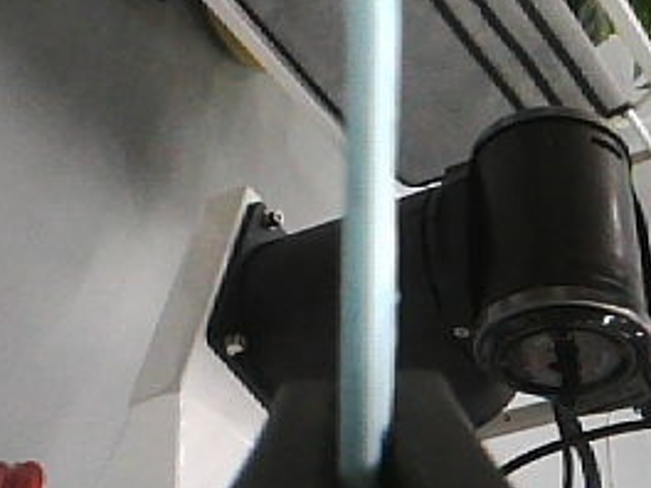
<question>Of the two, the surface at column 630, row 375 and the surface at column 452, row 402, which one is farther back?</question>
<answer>surface at column 630, row 375</answer>
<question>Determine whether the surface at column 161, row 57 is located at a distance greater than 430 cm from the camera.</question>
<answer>No</answer>
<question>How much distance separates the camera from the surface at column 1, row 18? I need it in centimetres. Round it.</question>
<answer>149</answer>
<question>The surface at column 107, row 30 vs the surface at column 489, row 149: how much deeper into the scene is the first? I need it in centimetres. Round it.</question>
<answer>123</answer>
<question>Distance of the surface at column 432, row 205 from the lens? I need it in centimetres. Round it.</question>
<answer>46</answer>
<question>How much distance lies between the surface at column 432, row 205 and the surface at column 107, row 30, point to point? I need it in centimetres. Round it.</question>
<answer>131</answer>
